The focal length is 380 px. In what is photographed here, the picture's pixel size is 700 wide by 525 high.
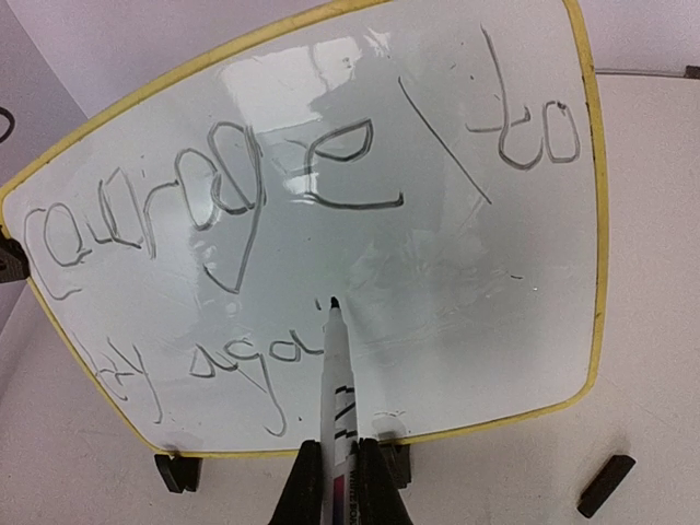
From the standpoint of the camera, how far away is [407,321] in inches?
6.34

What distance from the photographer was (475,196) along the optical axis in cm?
13.4

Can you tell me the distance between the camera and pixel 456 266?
14.7cm

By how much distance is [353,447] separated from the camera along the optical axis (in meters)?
0.087

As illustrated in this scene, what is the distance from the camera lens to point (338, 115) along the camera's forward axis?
0.126 meters

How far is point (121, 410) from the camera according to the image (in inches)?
8.53

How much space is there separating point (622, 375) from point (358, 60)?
0.775ft

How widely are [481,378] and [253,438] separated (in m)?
0.138

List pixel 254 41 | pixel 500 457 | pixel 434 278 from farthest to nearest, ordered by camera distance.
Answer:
pixel 500 457
pixel 434 278
pixel 254 41

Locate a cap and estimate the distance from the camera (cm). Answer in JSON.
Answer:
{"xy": [606, 483], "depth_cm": 15.2}

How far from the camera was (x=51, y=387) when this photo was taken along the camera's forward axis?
34.3 cm

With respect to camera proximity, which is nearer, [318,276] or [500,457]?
[318,276]

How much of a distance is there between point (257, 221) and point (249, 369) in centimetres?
8.0

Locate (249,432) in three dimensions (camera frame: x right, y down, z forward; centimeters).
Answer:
(-5.5, 10.3, 20.8)

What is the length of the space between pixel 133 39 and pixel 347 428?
71.0cm

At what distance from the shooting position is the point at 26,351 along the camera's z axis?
403 mm

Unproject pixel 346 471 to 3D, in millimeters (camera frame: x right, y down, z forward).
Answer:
(1, 49, 80)

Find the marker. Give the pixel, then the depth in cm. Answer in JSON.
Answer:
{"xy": [336, 382], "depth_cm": 10.7}

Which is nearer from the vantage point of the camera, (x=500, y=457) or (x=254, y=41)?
(x=254, y=41)
